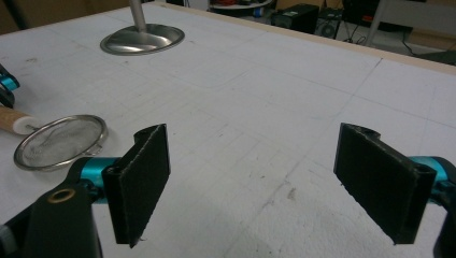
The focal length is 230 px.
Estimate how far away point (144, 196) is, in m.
0.075
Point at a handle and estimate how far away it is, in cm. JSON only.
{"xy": [17, 123], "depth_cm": 21.8}
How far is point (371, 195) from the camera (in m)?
0.083
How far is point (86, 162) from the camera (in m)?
0.073
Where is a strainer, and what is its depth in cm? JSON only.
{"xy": [69, 139], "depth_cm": 22.0}
